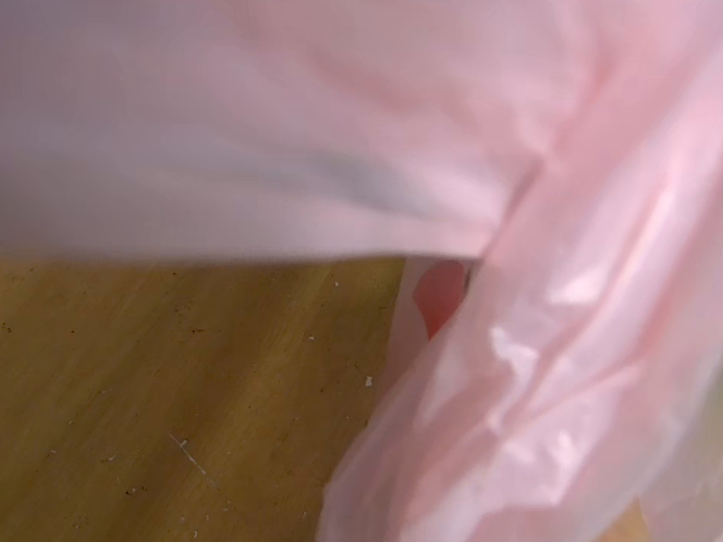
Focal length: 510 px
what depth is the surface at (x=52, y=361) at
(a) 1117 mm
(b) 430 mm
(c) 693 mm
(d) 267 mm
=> (b) 430 mm
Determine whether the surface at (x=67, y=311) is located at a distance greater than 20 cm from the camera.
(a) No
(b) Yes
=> (b) Yes
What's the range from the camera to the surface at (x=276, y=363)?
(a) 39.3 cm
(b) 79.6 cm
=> (a) 39.3 cm
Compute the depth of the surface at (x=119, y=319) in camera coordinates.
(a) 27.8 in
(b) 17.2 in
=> (b) 17.2 in
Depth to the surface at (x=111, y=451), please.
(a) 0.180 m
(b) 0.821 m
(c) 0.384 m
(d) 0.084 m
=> (c) 0.384 m
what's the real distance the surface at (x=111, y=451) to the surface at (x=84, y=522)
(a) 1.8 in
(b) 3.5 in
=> (a) 1.8 in
